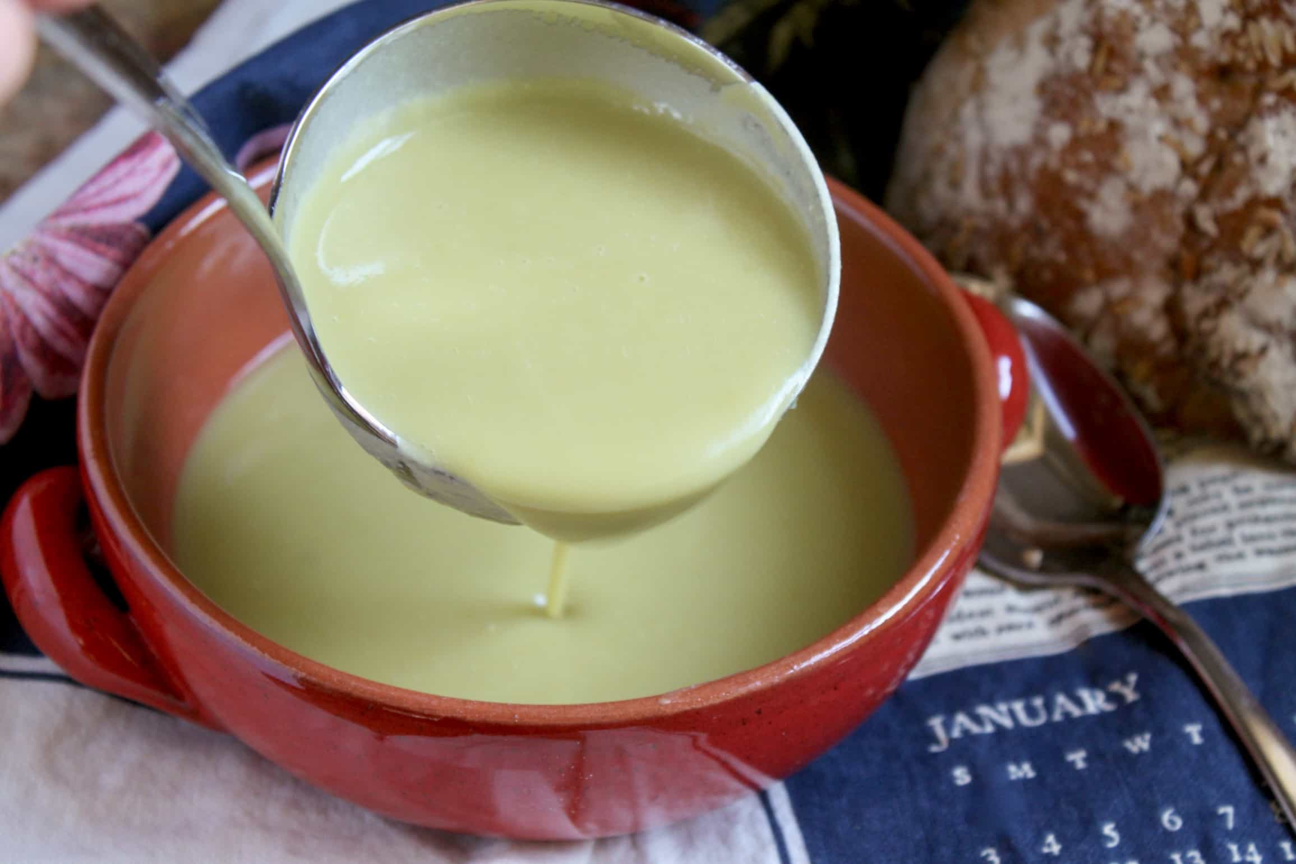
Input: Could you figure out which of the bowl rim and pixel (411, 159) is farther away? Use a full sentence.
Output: Between the bowl rim and pixel (411, 159), the greater distance from the camera belongs to pixel (411, 159).
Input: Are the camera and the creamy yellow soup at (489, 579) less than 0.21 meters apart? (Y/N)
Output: N
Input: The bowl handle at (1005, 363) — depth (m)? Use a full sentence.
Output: The image puts the bowl handle at (1005, 363) at a depth of 0.355 meters.
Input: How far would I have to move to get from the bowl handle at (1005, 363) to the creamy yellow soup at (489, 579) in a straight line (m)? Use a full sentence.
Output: The distance separating the bowl handle at (1005, 363) and the creamy yellow soup at (489, 579) is roughly 0.108 meters.
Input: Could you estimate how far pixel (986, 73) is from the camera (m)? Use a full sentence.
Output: Looking through the camera, pixel (986, 73) is about 0.395 meters away.
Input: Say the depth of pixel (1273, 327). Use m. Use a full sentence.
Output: Pixel (1273, 327) appears at a camera distance of 0.376 meters.
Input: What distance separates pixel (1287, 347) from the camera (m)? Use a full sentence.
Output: The z-distance from the camera to pixel (1287, 347) is 0.375 meters.
